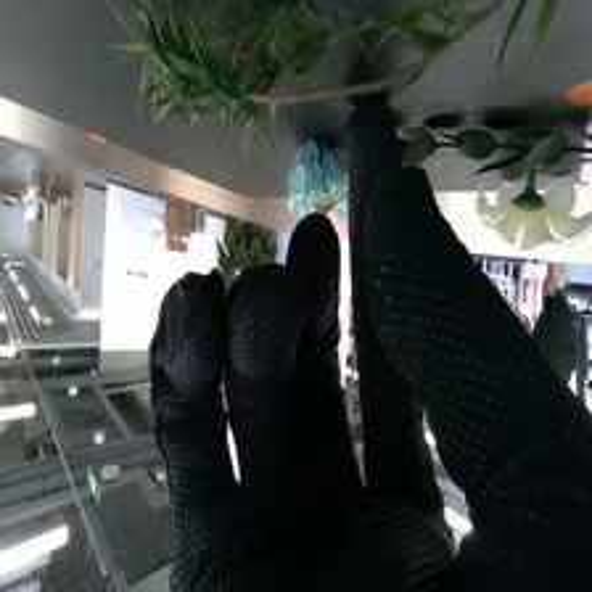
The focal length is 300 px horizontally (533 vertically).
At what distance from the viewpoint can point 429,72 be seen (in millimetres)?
113

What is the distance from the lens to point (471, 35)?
0.315 feet

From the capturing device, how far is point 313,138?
181 mm

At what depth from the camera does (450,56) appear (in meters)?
0.105

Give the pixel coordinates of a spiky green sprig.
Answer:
(204, 59)

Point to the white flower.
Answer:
[532,212]

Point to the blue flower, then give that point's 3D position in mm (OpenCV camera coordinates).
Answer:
(318, 175), at (11, -38, 172)

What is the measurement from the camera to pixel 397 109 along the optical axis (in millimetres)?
135

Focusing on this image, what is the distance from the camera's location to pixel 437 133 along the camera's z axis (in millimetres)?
142
